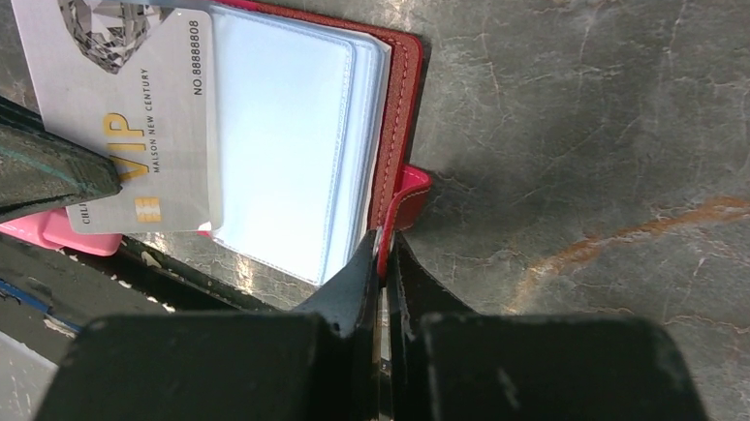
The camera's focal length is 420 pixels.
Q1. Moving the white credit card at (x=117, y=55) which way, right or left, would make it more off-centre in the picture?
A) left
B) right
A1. A

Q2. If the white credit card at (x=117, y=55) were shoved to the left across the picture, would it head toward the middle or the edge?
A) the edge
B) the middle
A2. A

